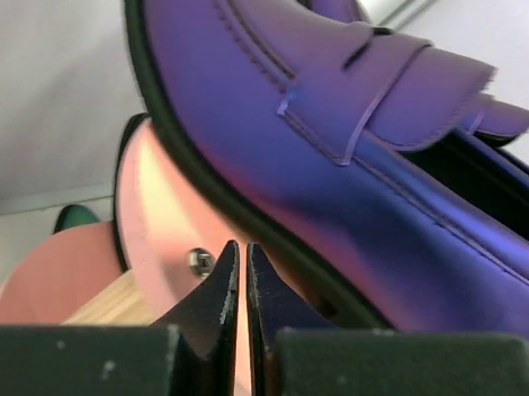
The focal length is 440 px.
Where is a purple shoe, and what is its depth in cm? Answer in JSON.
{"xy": [319, 127], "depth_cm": 16.0}
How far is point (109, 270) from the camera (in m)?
0.326
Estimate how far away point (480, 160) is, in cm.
26.4
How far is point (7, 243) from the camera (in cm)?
47.7
